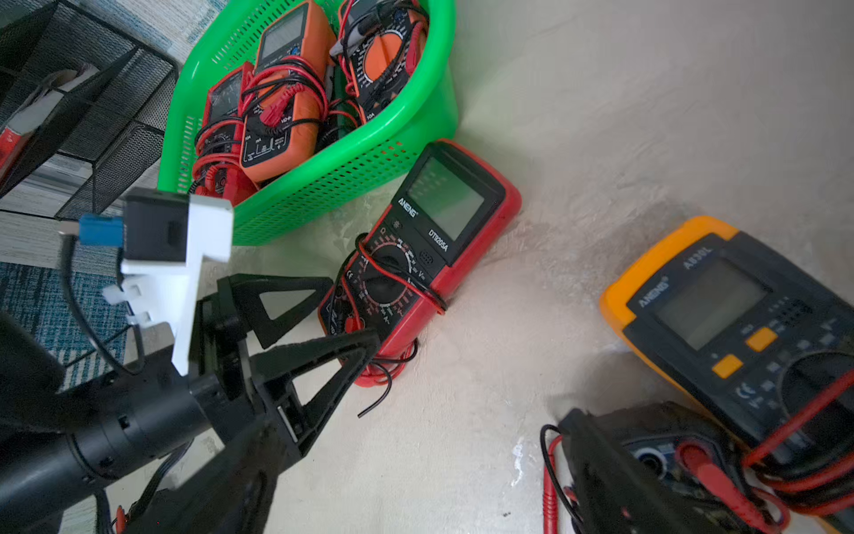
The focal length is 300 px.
Prompt: Sweeping the gripper from the image's left edge toward its right edge, which object does it meet first, the red multimeter seen at (455, 206) or the orange-cased multimeter seen at (286, 99)? Return JSON.
Response: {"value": "the orange-cased multimeter"}

Prompt: If a vertical line is drawn on the image halfway between the red multimeter seen at (455, 206) and the orange-cased multimeter seen at (286, 99), is the orange-cased multimeter seen at (286, 99) to its right or left? Return JSON.
Response: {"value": "left"}

